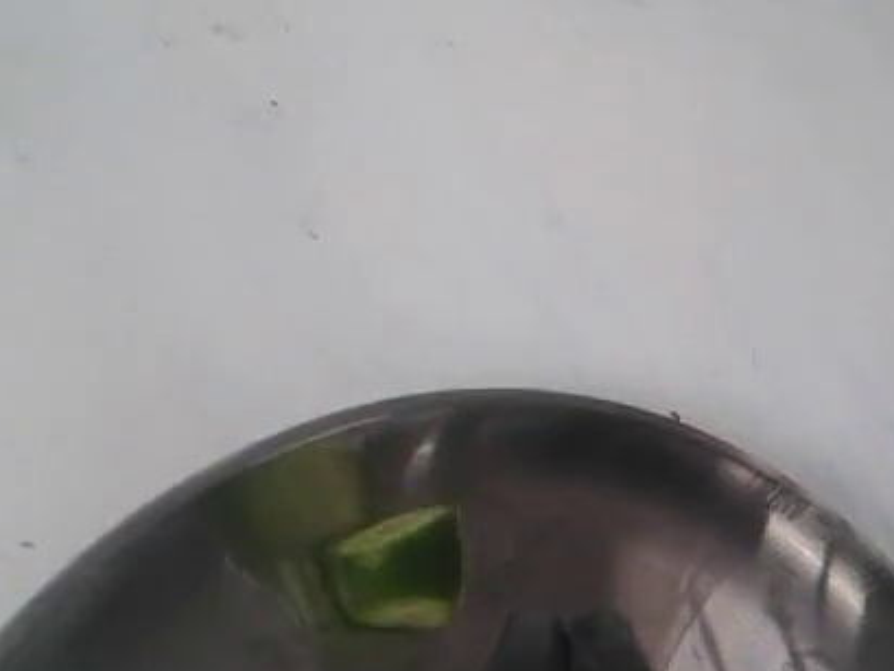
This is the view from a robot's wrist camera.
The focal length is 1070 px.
### What's the actual width across the vegetable near 398,567 (cm)? Format: JSON
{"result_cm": 2.9}

### What's the depth to the vegetable near 398,567 (cm)? Format: JSON
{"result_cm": 22.6}

